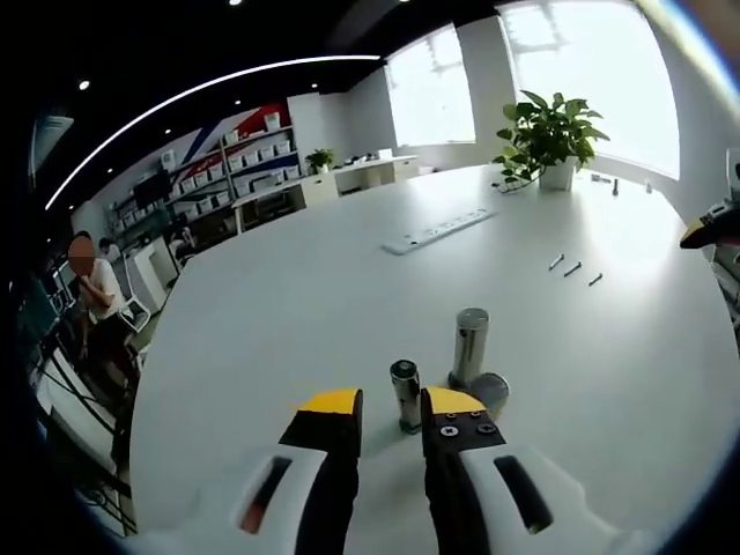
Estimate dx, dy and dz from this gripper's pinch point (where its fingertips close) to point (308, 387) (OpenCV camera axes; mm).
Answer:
(-68, 30, 68)

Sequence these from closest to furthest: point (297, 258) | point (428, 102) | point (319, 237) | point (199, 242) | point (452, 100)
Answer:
point (297, 258) → point (319, 237) → point (452, 100) → point (428, 102) → point (199, 242)

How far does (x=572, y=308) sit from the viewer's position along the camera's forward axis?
0.671ft

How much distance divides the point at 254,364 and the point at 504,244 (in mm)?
376

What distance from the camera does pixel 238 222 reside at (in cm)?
243.9

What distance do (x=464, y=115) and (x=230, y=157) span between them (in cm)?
433.4

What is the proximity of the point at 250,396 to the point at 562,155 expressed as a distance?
0.885 metres

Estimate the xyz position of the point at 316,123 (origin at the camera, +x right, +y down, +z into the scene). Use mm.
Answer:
(-1509, -3435, 4344)

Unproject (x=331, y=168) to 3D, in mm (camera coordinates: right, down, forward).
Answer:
(-783, -1628, 3187)

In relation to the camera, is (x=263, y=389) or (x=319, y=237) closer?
(x=263, y=389)

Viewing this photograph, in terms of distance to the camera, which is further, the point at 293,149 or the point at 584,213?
the point at 293,149

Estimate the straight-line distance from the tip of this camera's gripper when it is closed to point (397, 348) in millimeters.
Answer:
95

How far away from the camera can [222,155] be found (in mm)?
3571

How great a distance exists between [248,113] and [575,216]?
5.813 meters

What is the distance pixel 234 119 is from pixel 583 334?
19.513ft

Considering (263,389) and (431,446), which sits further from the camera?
(263,389)

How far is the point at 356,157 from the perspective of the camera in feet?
11.407

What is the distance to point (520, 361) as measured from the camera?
17.1 cm

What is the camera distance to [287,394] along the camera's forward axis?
0.584ft

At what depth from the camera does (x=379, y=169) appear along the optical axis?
10.637 feet

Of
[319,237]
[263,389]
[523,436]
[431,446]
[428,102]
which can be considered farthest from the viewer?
[428,102]

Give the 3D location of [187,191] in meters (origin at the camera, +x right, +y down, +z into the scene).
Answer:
(-3.952, -1.803, 3.436)

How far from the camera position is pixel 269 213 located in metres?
3.844

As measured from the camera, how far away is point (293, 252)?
460mm

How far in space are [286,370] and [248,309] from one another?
0.149 m

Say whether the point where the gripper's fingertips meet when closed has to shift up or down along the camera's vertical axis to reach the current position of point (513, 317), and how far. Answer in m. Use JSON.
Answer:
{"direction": "up", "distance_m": 0.024}

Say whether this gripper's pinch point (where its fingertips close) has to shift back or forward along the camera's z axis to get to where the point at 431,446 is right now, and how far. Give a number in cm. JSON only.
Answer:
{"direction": "back", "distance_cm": 4.8}
